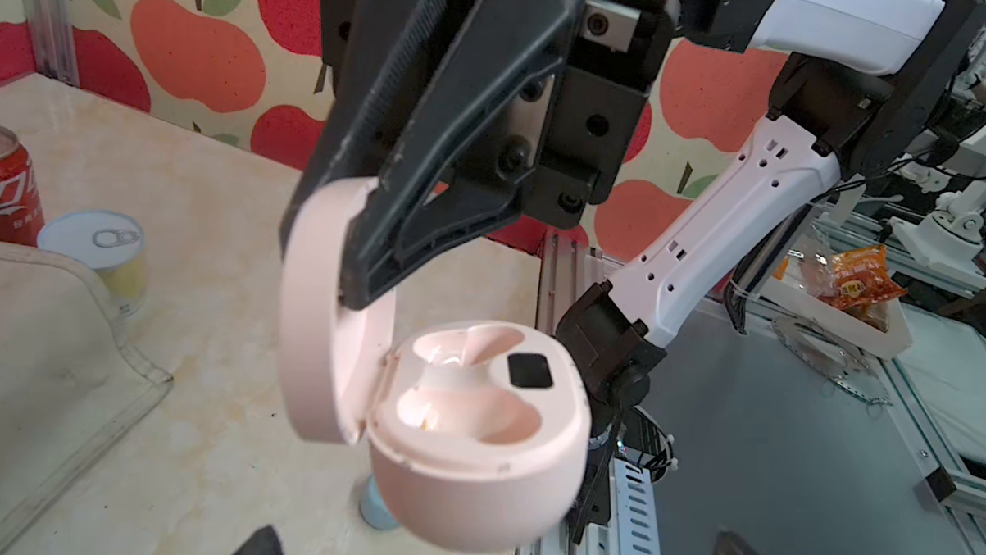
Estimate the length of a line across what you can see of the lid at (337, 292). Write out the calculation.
Physical size ≈ 4.2 cm
Opposite edges: (335, 442), (339, 179)
Size in pixels = √((339 − 335)² + (442 − 179)²) = 263 px
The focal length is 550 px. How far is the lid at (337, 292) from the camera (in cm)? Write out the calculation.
Depth = focal length × physical size / size in pixels = 550 × 4.2 / 263 = 8.8 cm
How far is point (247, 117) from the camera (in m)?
0.794
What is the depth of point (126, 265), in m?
0.468
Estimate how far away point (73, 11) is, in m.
0.752
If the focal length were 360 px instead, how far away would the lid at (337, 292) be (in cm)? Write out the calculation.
Depth = focal length × physical size / size in pixels = 360 × 4.2 / 263 = 5.7 cm
